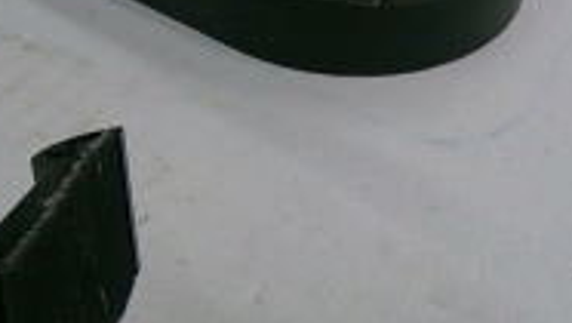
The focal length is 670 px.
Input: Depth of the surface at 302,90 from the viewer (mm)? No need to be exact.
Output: 234 mm, roughly.
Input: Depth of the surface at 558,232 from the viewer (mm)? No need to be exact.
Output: 193 mm, roughly.
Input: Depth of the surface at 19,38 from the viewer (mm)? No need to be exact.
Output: 252 mm, roughly.
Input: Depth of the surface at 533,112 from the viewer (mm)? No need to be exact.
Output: 228 mm, roughly.
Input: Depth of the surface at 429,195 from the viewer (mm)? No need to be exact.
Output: 203 mm, roughly.
